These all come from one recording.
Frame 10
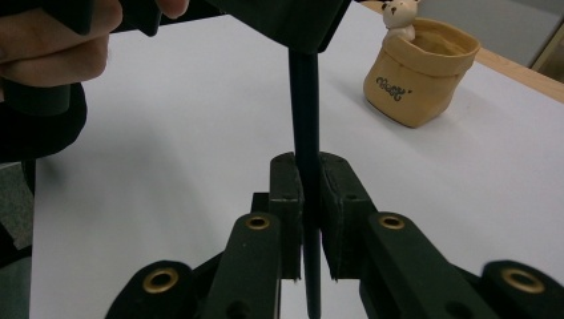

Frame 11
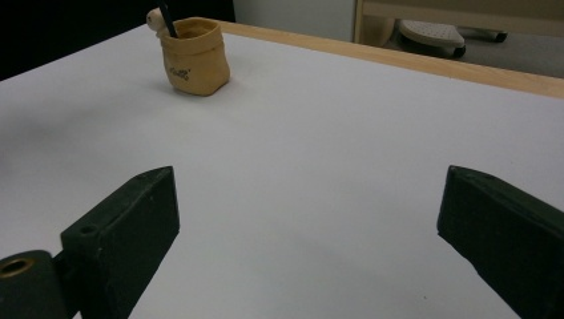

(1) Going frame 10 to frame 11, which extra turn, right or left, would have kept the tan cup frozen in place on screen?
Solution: left
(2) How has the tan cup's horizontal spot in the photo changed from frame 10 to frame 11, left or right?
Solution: left
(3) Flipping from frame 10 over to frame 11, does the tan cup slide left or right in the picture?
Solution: left
